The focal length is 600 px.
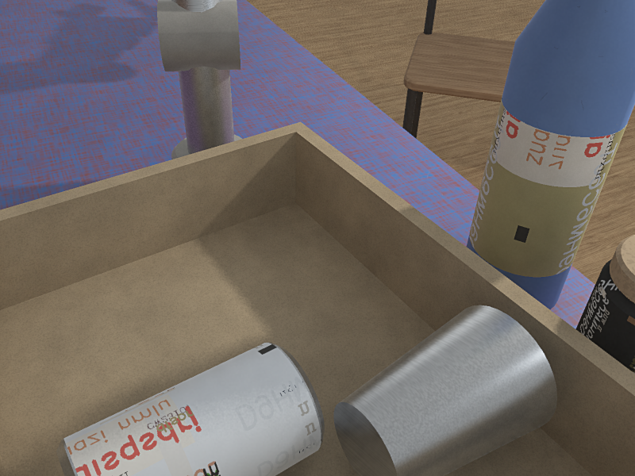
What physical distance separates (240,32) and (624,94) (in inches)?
25.44

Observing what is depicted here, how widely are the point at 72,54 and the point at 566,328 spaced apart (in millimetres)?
718

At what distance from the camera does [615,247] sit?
6.153 ft

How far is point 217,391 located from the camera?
0.984 ft

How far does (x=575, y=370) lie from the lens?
325 millimetres

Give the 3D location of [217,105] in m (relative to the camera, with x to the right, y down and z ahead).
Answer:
(-0.084, -0.111, 0.502)

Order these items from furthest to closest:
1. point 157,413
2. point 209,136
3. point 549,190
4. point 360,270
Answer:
1. point 209,136
2. point 360,270
3. point 549,190
4. point 157,413

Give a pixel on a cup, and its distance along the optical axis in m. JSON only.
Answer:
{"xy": [448, 399], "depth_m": 0.298}

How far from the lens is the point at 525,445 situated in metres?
0.355

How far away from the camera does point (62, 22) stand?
0.886 m

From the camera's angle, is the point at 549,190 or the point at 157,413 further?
the point at 549,190

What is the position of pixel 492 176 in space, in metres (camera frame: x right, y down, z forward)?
(0.116, -0.041, 0.399)

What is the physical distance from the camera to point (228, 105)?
51.4 cm

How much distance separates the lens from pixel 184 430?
0.284 meters

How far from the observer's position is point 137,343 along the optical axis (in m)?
0.408

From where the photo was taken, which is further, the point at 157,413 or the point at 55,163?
the point at 55,163

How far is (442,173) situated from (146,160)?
0.294 metres

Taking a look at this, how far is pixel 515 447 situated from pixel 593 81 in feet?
0.700
